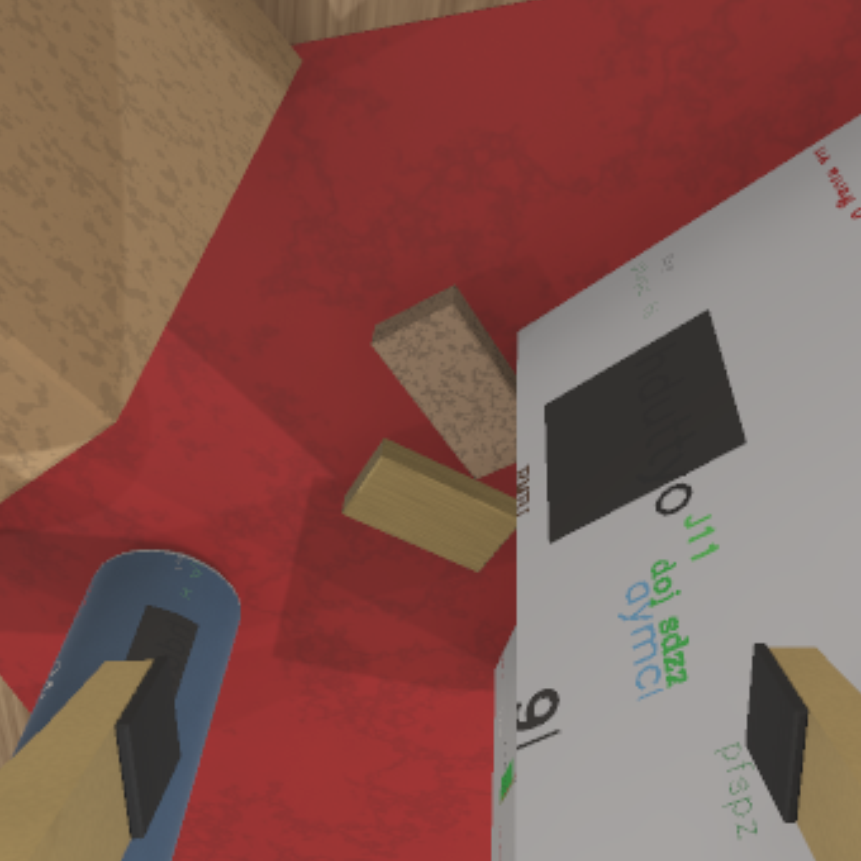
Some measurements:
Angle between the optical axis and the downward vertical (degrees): 38 degrees
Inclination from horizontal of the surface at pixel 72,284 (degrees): 90 degrees
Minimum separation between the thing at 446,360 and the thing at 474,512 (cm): 0.8 cm
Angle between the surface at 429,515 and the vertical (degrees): 90 degrees
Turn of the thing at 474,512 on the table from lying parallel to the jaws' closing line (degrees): 30 degrees
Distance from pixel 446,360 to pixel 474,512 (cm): 5.9 cm
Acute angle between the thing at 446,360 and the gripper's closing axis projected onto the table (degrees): 59 degrees
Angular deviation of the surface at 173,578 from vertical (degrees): 0 degrees
